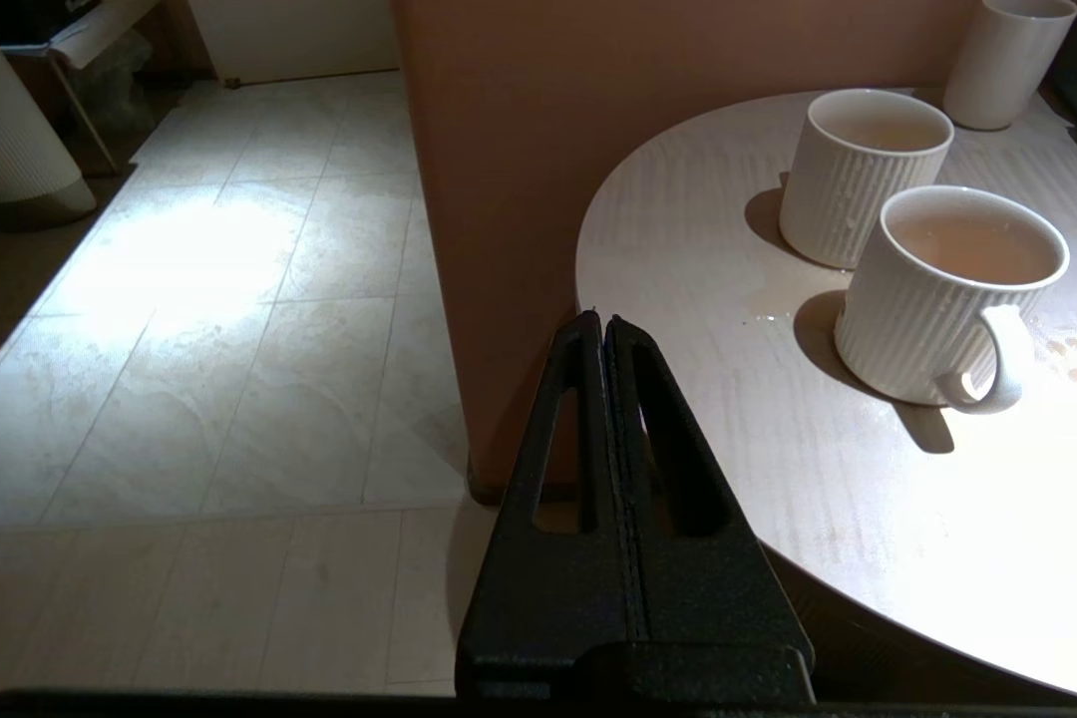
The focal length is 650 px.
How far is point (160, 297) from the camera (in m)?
1.792
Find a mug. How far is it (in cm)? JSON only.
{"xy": [953, 294], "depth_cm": 31.9}
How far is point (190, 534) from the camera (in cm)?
128.7
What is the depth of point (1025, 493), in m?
0.334
